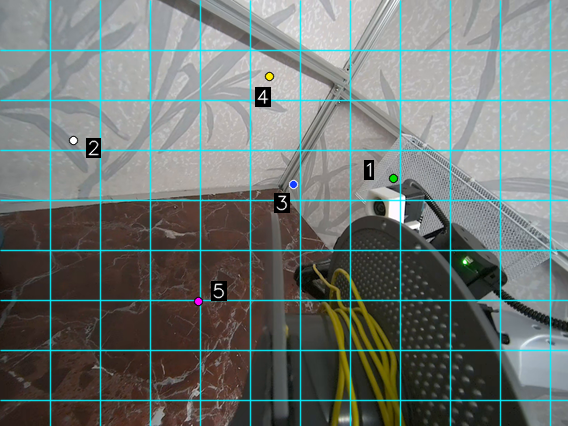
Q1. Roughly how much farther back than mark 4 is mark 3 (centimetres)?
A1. Around 34 cm.

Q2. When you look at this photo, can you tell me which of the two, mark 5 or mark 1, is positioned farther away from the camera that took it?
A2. Mark 1.

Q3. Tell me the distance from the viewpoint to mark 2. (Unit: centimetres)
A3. Around 41 cm.

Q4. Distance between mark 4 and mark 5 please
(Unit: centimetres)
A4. Around 49 cm.

